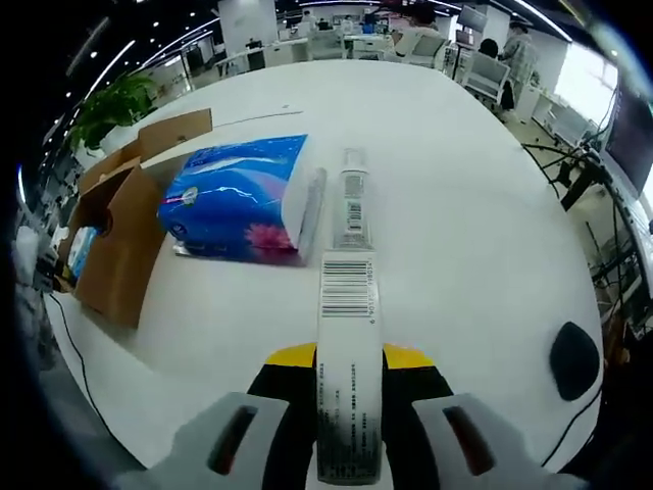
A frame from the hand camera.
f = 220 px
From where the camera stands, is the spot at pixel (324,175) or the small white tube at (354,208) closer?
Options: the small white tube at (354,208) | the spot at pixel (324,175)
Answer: the small white tube at (354,208)
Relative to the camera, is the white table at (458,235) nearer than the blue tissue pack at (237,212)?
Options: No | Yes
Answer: No
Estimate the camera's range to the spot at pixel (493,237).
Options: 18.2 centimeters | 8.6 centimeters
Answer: 18.2 centimeters
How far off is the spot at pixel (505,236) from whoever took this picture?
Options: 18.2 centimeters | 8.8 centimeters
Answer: 18.2 centimeters
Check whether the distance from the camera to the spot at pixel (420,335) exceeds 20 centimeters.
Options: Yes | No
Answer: No
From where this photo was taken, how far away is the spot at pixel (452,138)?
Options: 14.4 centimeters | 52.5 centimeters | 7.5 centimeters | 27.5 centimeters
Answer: 27.5 centimeters
